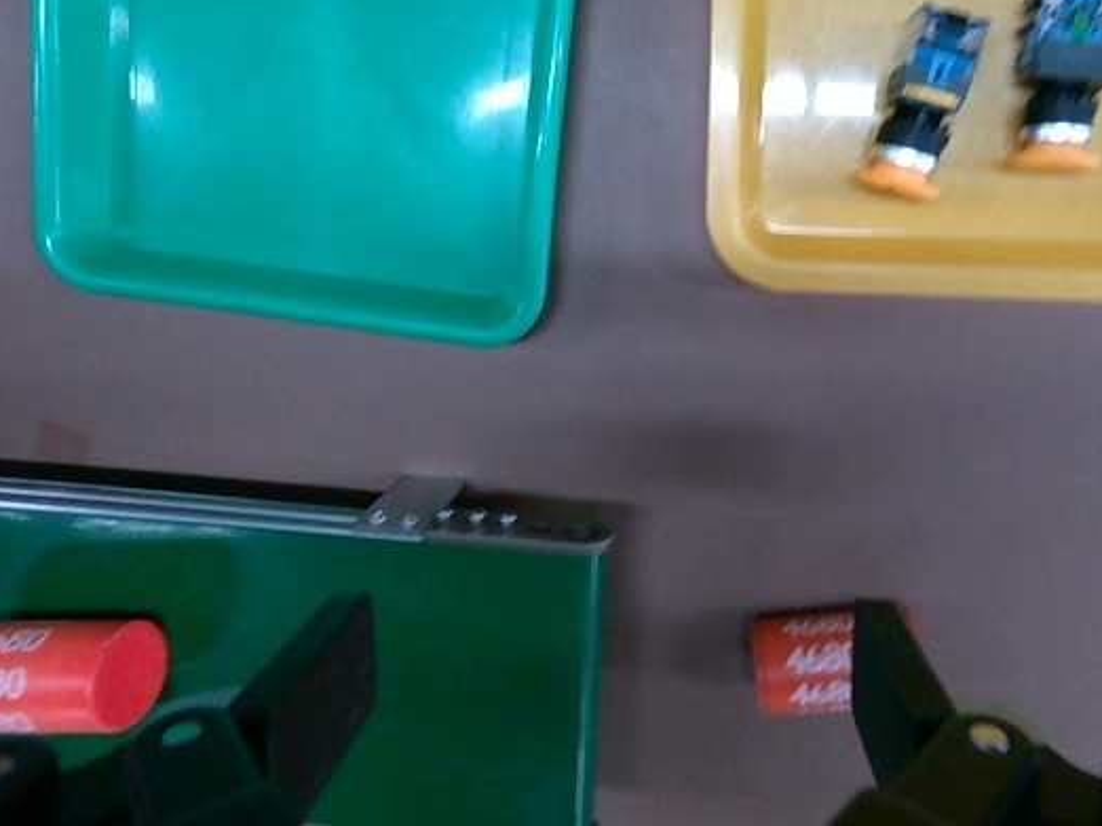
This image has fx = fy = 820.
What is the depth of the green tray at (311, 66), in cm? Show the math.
Real size ≈ 25.3 cm
Edge pixels: (32, 79), (564, 79)
Size in pixels = 564 − 32 = 532 px
Depth = focal length × real size / size in pixels = 820 × 25.3 / 532 = 39.0 cm
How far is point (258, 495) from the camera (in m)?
0.43
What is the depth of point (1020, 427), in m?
0.40
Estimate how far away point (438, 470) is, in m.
0.43
